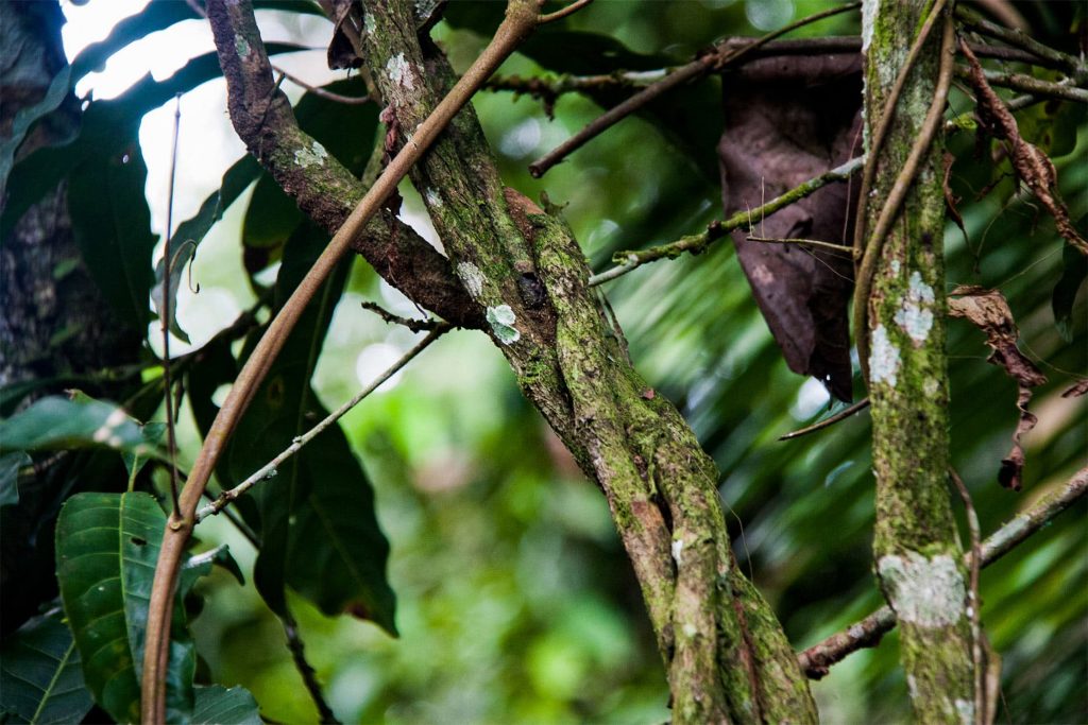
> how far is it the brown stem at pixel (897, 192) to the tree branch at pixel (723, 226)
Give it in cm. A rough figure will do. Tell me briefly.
approx 12 centimetres
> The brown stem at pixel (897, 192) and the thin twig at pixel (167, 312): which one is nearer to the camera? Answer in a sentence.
Pretty sure it's the brown stem.
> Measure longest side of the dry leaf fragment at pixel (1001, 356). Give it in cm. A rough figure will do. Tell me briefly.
About 8 centimetres, I think.
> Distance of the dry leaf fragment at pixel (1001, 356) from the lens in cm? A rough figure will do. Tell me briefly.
About 50 centimetres.
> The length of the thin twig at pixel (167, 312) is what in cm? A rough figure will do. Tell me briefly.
around 18 centimetres
